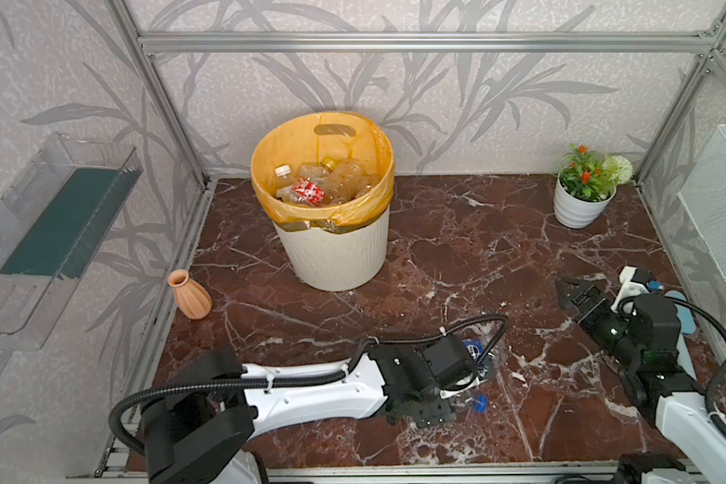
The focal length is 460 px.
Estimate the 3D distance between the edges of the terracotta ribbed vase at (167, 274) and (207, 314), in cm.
11.8
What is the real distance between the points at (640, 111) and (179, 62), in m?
1.07
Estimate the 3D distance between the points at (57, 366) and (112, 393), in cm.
16.4
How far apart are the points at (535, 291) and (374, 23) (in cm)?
66.3
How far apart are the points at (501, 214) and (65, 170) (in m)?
0.91
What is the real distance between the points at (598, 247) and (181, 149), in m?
1.04
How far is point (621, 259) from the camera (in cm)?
106.5
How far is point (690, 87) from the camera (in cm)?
103.3
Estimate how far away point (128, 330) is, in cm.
96.3
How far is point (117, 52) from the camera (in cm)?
92.3
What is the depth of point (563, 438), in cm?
82.1
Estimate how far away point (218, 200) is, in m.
1.19
